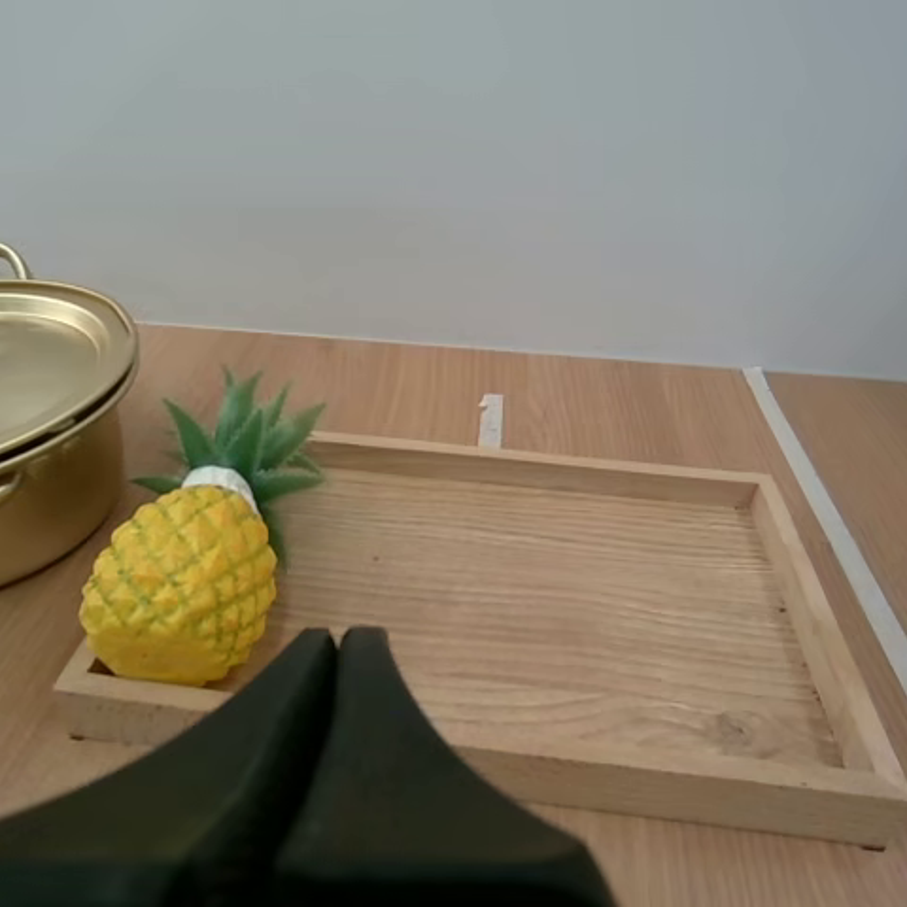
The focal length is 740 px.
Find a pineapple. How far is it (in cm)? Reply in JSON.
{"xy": [182, 586], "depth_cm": 21.9}
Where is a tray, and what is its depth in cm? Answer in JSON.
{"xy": [615, 632], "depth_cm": 27.9}
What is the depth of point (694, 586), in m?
0.298
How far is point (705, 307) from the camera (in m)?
0.452
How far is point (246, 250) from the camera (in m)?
0.467
